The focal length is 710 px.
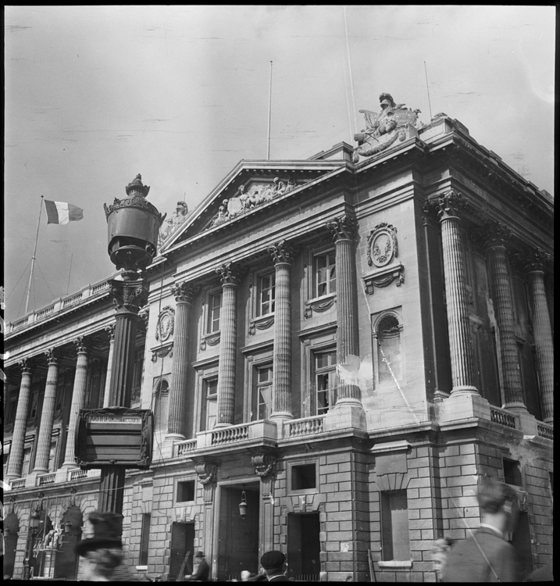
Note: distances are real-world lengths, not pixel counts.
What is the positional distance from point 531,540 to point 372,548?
4.57m

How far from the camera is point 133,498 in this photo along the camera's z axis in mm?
29000

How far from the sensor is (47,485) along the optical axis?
36.8 meters

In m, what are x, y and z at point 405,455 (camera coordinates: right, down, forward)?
(3.81, 4.94, 21.39)

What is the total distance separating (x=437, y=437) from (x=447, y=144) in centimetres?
939

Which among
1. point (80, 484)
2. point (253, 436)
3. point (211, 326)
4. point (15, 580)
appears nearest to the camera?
point (15, 580)

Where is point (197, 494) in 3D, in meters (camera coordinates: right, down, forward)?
(-2.98, 7.27, 25.41)

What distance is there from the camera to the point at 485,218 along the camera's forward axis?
24250 mm

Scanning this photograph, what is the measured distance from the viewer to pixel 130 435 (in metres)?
13.2

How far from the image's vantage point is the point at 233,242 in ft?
92.2

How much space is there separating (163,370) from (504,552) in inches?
1007

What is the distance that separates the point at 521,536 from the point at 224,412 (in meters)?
11.1

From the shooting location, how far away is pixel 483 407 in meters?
21.2

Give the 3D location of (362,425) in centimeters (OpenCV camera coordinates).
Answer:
(262, 418, 2230)

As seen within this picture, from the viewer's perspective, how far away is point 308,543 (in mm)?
22391

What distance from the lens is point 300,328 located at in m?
25.9

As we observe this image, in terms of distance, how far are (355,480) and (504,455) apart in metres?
4.51

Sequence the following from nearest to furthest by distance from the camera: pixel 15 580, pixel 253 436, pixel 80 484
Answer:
pixel 15 580 → pixel 253 436 → pixel 80 484

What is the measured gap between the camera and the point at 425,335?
2234 centimetres

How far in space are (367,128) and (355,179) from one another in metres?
1.81

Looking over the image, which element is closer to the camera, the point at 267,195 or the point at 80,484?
the point at 267,195

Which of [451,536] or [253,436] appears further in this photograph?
[253,436]
